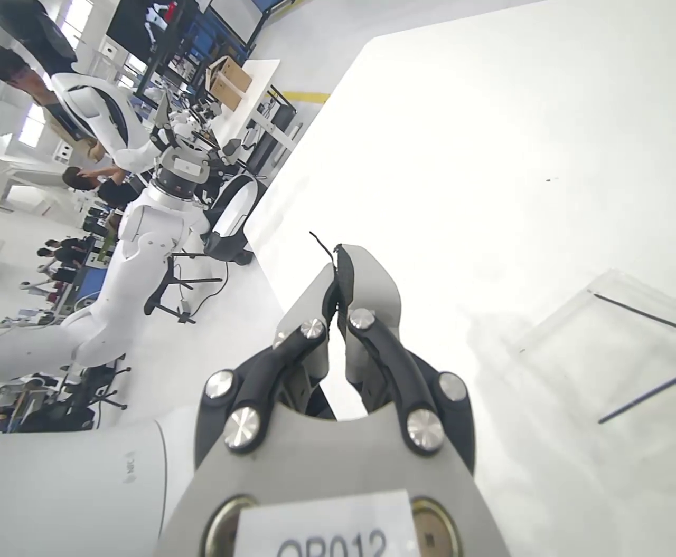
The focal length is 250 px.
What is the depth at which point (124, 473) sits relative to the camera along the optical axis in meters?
0.307

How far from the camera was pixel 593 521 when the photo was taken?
0.516 feet

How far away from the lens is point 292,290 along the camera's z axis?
439 millimetres

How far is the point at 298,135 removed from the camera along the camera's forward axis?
225.1 cm

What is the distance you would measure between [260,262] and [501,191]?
465 millimetres

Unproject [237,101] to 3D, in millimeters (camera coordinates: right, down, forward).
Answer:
(-666, -1071, 1507)

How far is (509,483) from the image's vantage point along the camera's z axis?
18.9cm

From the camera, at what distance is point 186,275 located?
300.7 centimetres

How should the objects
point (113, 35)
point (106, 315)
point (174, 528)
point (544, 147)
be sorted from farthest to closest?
1. point (113, 35)
2. point (106, 315)
3. point (544, 147)
4. point (174, 528)

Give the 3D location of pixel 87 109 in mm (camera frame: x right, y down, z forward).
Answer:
(-1224, -758, 1112)

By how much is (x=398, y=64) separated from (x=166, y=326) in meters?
3.548

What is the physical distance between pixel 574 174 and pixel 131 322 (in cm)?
78.3

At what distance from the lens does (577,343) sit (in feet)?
0.630

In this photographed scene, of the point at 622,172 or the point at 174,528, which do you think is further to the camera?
the point at 622,172

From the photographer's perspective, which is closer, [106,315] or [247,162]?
[106,315]

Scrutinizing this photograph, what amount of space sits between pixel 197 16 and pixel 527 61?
18.194 ft

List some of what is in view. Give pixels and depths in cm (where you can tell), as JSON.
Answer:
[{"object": "thin dark strip", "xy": [648, 315]}, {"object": "pale table", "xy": [474, 132], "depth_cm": 31.1}, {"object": "zip tie", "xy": [319, 242]}]

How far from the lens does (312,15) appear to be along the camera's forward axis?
2.844 meters
